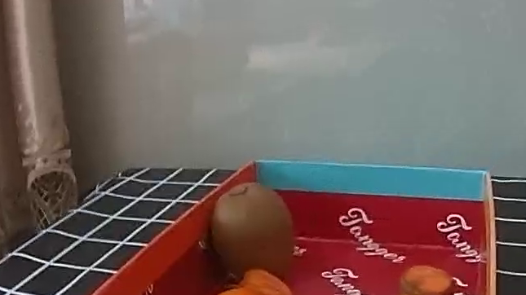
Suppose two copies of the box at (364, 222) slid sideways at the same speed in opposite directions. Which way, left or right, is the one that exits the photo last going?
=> left
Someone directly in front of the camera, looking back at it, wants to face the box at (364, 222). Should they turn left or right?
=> left
